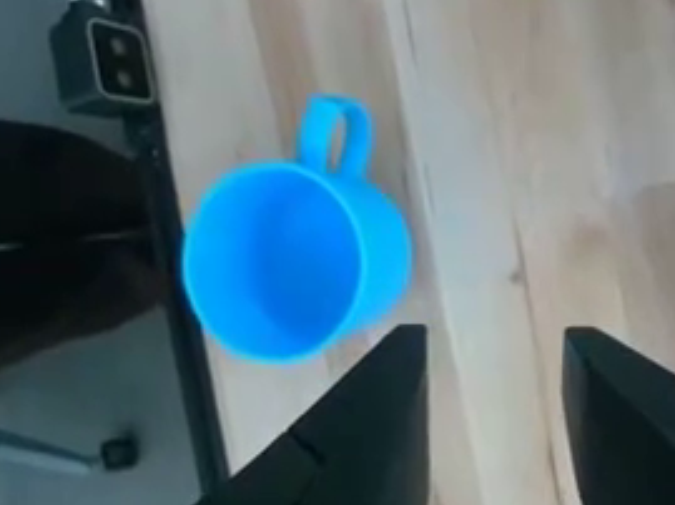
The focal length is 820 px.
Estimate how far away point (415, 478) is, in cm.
7.8
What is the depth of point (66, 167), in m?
1.066
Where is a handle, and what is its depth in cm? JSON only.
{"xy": [332, 109], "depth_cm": 36.1}
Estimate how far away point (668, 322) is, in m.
0.399
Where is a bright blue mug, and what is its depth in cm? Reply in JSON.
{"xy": [299, 249], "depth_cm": 43.8}
